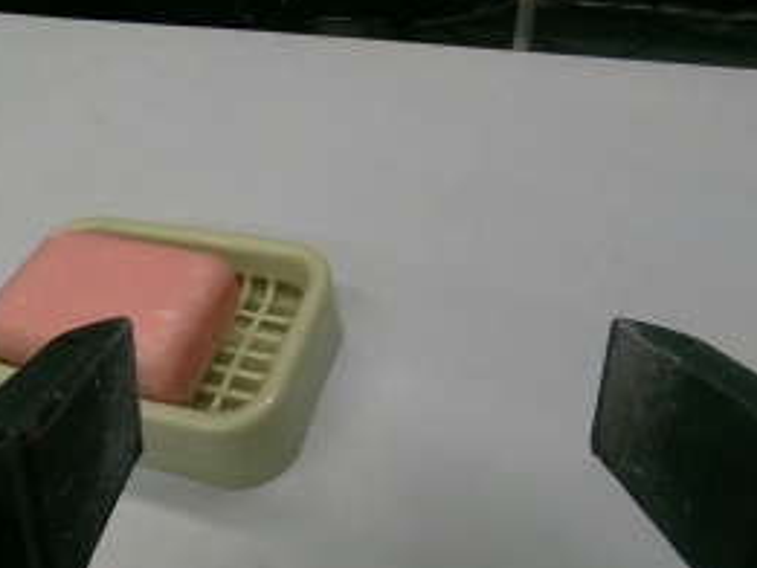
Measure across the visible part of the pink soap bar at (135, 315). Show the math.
Physical size ≈ 7.7 cm
Endpoints: (7, 282), (220, 337)
Size in pixels = sqrt((220 - 7)^2 + (337 - 282)^2) = 220 px
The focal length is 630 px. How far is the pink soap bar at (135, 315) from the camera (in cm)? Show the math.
Depth = focal length * physical size / size in pixels = 630 * 7.7 / 220 = 22.1 cm
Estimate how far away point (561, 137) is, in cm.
31.0
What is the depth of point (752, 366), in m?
0.215
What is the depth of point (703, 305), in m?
0.235
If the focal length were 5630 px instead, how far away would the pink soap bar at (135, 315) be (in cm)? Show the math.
Depth = focal length * physical size / size in pixels = 5630 * 7.7 / 220 = 197.1 cm
